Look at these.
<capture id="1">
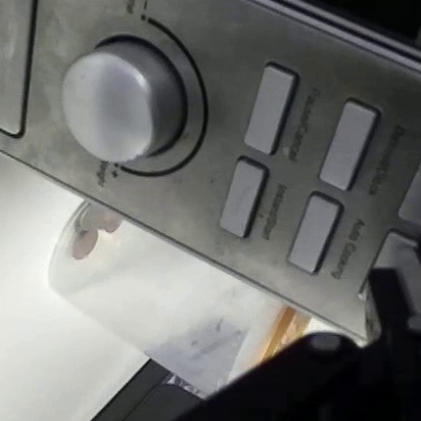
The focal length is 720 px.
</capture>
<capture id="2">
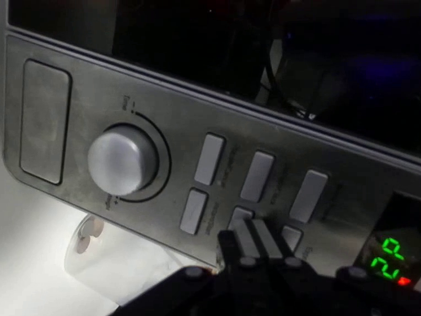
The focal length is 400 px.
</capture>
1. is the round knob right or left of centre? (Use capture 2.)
left
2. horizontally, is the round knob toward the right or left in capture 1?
left
